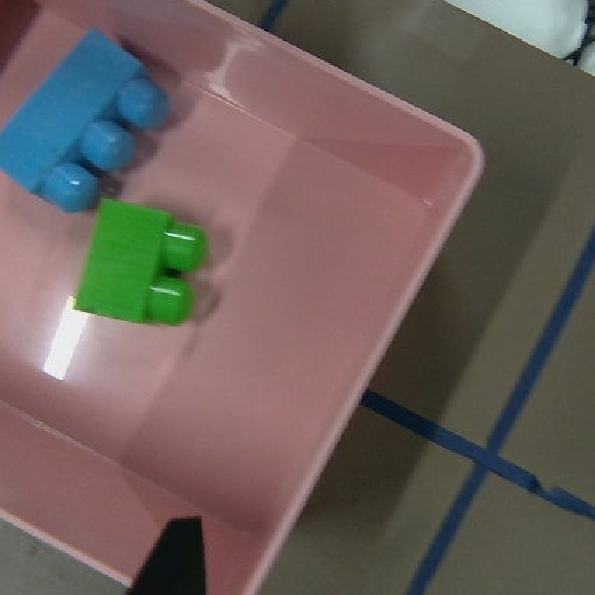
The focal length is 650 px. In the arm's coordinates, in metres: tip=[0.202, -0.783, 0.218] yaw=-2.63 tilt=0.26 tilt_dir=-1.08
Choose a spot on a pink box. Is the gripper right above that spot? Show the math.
Pink box: at (93, 428)
Spot straight below the gripper: (372, 451)
Error right in the picture ≈ -0.162 m
Error up in the picture ≈ 0.016 m
Picture right, in the arm's axes = (cos(yaw), sin(yaw)) = (cos(-2.63), sin(-2.63)) = (-0.872, -0.490)
Picture up, in the arm's axes = (-sin(yaw), cos(yaw)) = (0.490, -0.872)
Move = error right * picture right + error up * picture up = -0.162 * (-0.872, -0.490) + 0.016 * (0.490, -0.872) = (0.149, 0.065) m
Target = tip + move = (0.202, -0.783) + (0.149, 0.065) = (0.351, -0.718) m
Distance to move = sqrt(0.149^2 + 0.065^2) = 0.163 m
Lined up (within 0.02 m)? 0.163 >= 0.02, so no
